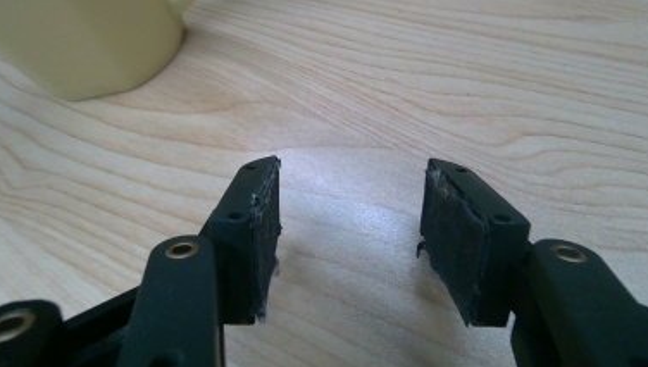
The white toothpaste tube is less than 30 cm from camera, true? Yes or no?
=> This image doesn't seem to have a white toothpaste tube in it.
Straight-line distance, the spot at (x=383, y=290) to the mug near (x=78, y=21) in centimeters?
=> Best guess: 13.6 cm.
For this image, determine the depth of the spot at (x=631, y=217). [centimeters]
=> Roughly 10.9 cm.
